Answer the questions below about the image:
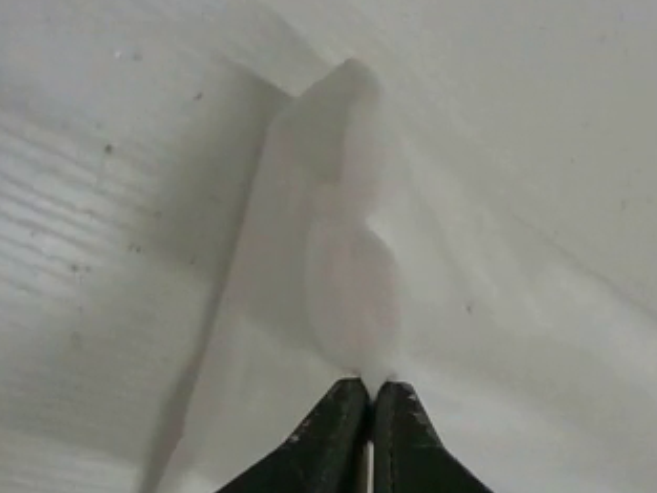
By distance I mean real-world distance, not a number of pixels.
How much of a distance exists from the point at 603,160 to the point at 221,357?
0.192 meters

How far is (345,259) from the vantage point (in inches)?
9.67

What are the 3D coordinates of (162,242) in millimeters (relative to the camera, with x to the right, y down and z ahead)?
(-41, -1, 208)

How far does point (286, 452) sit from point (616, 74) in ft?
0.924

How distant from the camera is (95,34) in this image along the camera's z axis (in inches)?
7.84

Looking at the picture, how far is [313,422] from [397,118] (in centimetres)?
15.4

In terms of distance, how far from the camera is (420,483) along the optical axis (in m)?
0.093

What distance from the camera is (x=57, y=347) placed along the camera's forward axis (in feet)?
0.626

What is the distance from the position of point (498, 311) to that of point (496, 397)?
31mm

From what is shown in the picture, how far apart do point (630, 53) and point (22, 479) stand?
288mm

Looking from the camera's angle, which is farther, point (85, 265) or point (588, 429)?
point (588, 429)

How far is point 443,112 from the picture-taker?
27.2 centimetres

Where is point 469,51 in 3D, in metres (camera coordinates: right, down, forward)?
(0.048, -0.066, 0.280)

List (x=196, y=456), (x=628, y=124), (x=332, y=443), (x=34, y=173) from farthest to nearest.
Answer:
(x=628, y=124) > (x=196, y=456) > (x=34, y=173) > (x=332, y=443)

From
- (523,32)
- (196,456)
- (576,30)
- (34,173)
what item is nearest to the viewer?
(34,173)

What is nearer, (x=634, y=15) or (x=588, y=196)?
(x=588, y=196)

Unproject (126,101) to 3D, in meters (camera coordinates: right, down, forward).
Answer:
(-0.048, -0.034, 0.203)

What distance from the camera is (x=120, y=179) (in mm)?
201

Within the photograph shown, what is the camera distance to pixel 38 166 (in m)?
0.190

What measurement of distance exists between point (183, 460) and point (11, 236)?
69 mm

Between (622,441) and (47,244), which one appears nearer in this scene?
(47,244)

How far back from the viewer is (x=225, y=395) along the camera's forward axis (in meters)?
0.218

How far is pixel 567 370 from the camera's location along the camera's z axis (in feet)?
1.029
